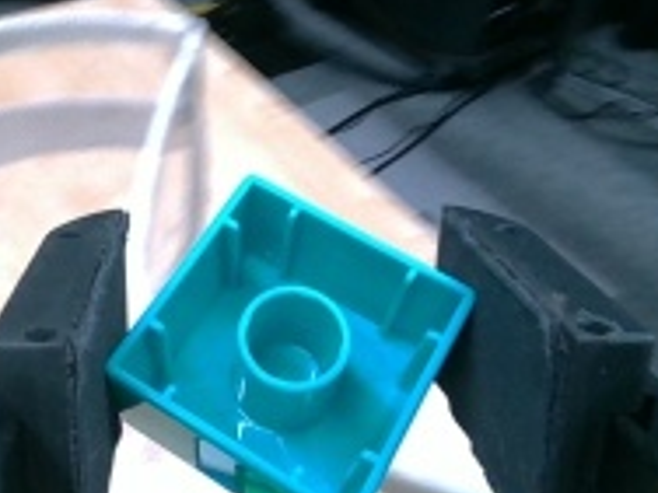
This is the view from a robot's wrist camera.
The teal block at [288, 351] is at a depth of 9 cm.
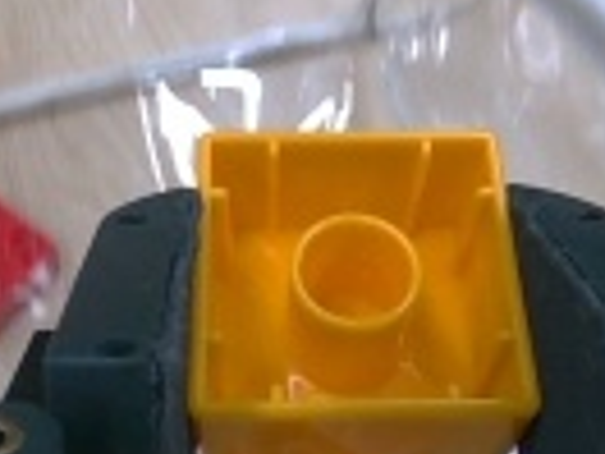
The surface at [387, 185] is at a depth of 10 cm.
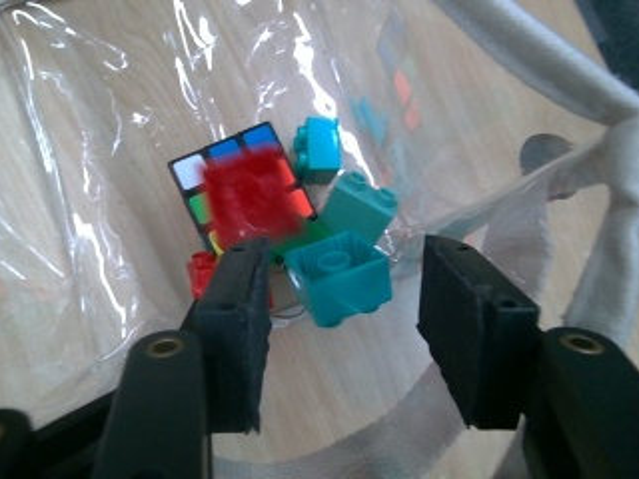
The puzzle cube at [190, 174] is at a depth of 21 cm.
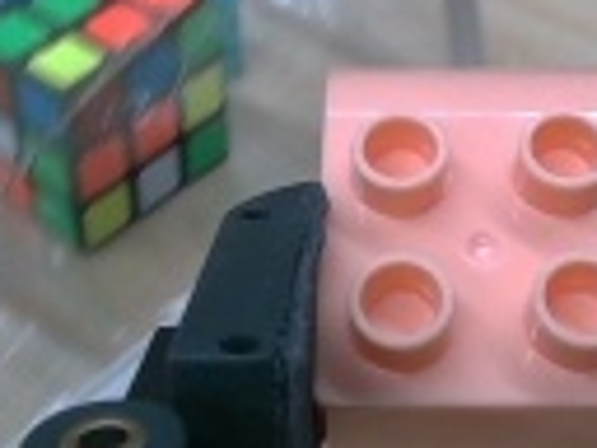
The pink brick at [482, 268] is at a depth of 10 cm.
